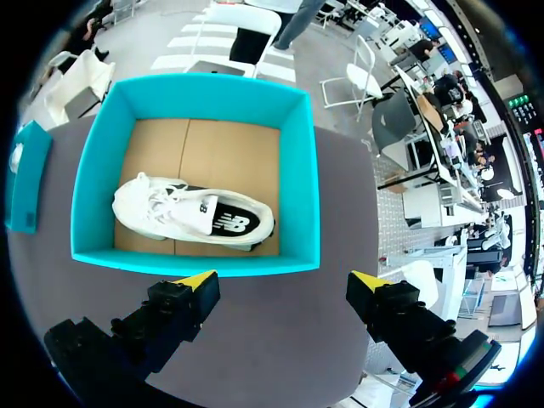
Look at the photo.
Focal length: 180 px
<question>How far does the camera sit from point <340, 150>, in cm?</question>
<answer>Roughly 48 centimetres.</answer>
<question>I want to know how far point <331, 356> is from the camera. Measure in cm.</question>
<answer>Roughly 37 centimetres from the viewpoint.</answer>
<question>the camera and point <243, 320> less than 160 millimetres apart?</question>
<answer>No.</answer>
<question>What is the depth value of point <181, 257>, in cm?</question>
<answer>The depth is 27 centimetres.</answer>
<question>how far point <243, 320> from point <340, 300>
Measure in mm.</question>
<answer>245 millimetres</answer>
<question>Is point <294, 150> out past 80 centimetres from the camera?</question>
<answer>No.</answer>
